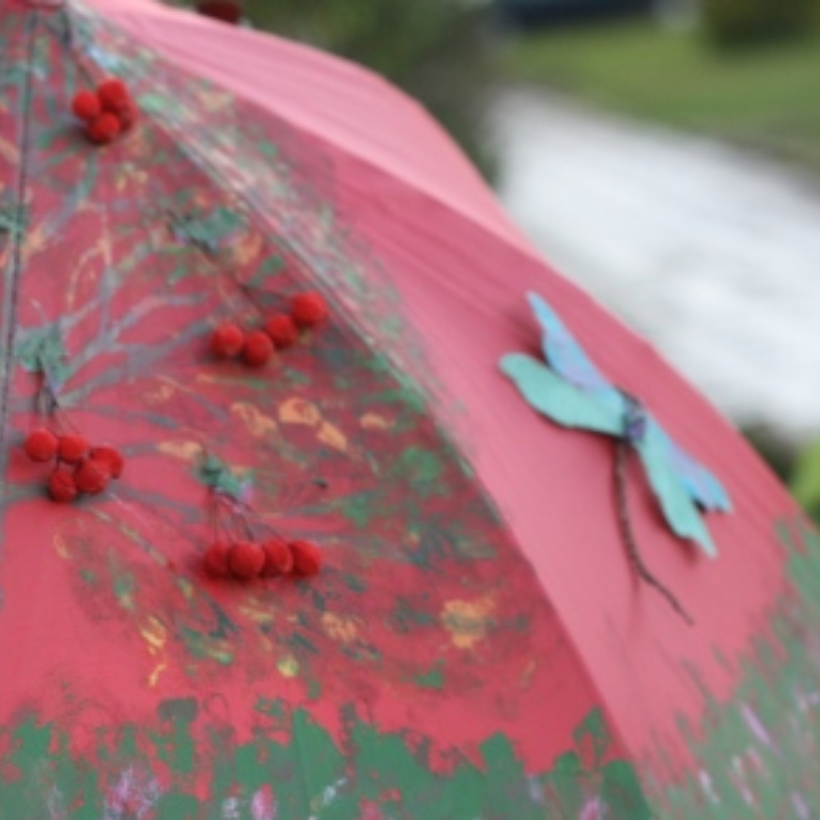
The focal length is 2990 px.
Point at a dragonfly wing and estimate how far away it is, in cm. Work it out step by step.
Position in the image: (672, 486)
Opposite edges: (643, 426), (708, 553)
Apparent span = √((708 − 643)² + (553 − 426)²) = 143 px
Physical span ≈ 6.9 cm
Distance from the camera = focal length × physical span / apparent span = 2990 × 6.9 / 143 = 144.3 cm
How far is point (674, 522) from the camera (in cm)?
142.9
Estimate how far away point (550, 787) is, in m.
1.314
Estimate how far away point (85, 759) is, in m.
1.218
